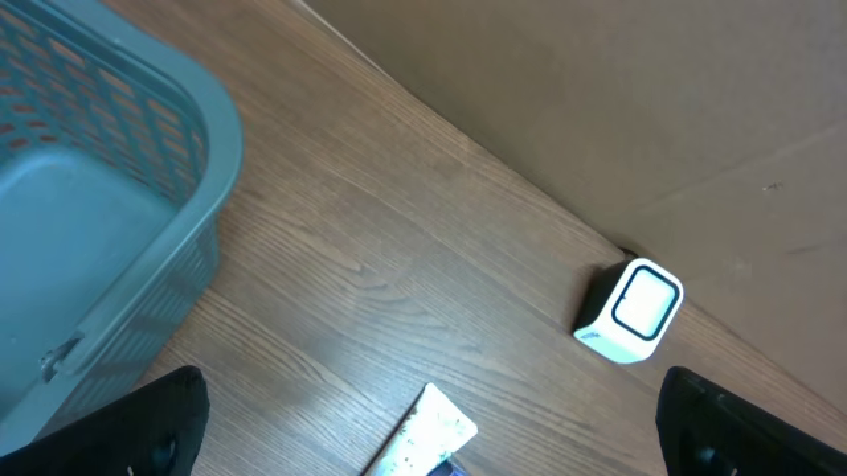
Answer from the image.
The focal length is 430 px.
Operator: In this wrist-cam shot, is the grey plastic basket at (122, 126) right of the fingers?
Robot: no
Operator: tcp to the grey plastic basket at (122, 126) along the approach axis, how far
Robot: 11.1 in
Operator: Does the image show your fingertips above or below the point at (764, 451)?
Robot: above
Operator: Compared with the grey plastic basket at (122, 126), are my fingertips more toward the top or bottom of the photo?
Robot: bottom
